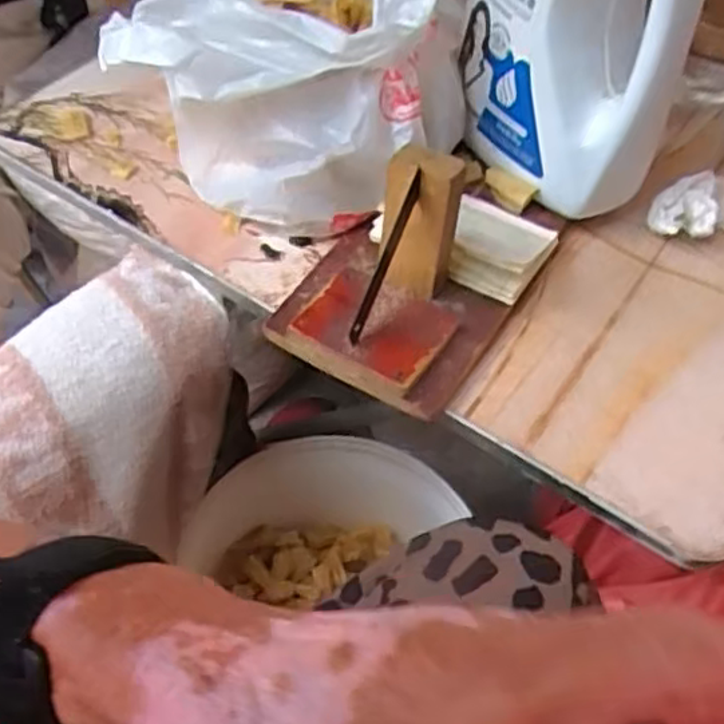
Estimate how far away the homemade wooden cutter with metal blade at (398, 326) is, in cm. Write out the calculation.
Opposite edges: (461, 162), (305, 363)
Actual size ~ 14.4 cm
Size in the image = sqrt((461 - 305)**2 + (363 - 162)**2) = 254 px
Focal length ~ 810 px
Depth = focal length * actual size / size in the image = 810 * 14.4 / 254 = 45.9 cm
